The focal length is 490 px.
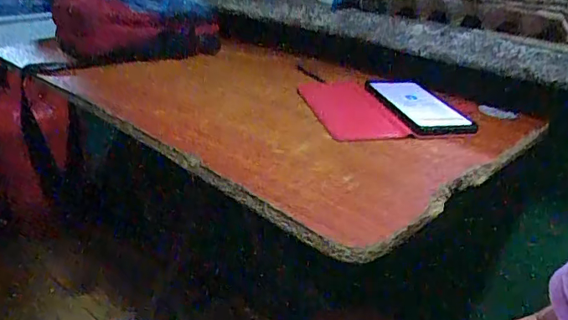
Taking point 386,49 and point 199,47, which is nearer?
point 386,49

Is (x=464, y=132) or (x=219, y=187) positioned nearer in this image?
(x=219, y=187)

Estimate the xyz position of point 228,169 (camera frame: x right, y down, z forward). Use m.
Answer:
(-0.052, 0.009, 0.451)

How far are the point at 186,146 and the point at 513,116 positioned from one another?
0.41m

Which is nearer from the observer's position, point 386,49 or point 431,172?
point 431,172

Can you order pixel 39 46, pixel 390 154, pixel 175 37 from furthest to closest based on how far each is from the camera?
pixel 39 46
pixel 175 37
pixel 390 154

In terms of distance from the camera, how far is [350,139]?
0.53 meters

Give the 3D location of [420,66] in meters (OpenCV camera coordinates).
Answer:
(0.187, -0.128, 0.669)

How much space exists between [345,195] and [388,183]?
0.169 feet

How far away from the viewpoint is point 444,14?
0.65 m

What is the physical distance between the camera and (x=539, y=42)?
1.901 feet

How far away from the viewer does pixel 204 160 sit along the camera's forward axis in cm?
46.6

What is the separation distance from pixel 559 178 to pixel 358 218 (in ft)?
0.93

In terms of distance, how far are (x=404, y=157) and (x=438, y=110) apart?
13.8 cm

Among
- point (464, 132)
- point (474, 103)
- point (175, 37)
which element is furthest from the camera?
point (175, 37)

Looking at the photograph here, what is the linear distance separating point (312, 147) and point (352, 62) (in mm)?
324

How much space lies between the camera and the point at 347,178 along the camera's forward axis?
17.81 inches

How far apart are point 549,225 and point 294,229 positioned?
0.34 metres

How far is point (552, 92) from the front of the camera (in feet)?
1.91

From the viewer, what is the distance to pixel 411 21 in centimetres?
67.6

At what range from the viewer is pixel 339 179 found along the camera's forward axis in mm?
450

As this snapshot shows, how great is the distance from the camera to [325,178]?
45.3 centimetres

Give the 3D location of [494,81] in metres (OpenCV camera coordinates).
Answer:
(0.270, -0.100, 0.624)
